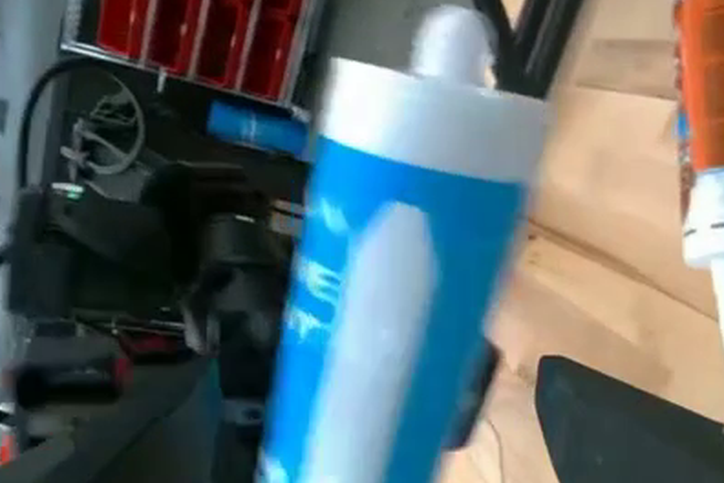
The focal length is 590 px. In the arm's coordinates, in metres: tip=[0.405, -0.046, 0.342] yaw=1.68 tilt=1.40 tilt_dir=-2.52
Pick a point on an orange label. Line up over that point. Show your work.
Orange label: pixel (712, 11)
Where the gripper would land: (404, 390)
Error right in the picture ~ -0.007 m (measured parallel to the ground, though from here the point appears right of the landing spot)
Error up in the picture ~ 0.337 m
Picture right, in the arm's axes = (cos(yaw), sin(yaw)) = (cos(1.68), sin(1.68)) = (-0.109, 0.994)
Picture up, in the arm's axes = (-sin(yaw), cos(yaw)) = (-0.994, -0.109)
Move = error right * picture right + error up * picture up = -0.007 * (-0.109, 0.994) + 0.337 * (-0.994, -0.109) = (-0.334, -0.044) m
Target = tip + move = (0.405, -0.046) + (-0.334, -0.044) = (0.071, -0.090) m
Length of the move = sqrt((-0.334)**2 + (-0.044)**2) = 0.337 m
Lined up before moving (within 0.02 m)? 0.337 >= 0.02, so no
